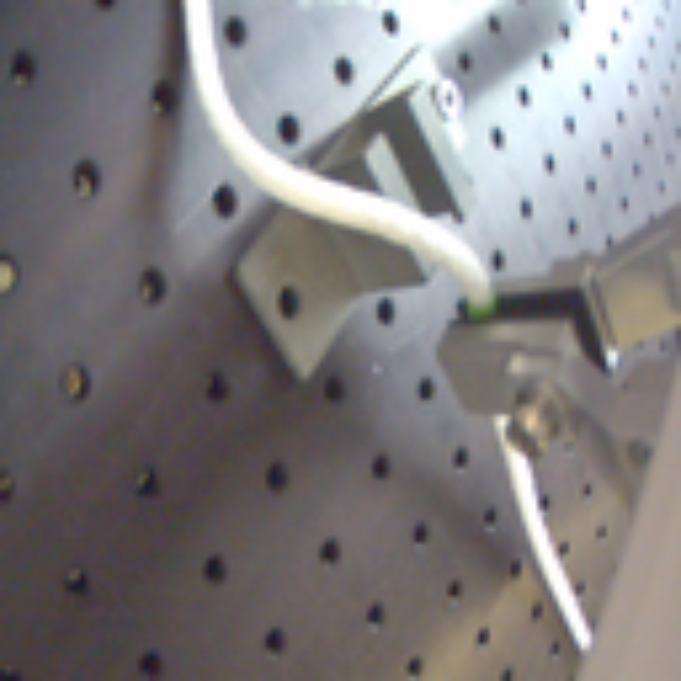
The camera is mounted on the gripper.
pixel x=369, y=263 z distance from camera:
148 mm
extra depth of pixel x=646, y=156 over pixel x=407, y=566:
99 mm
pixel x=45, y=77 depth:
111 mm
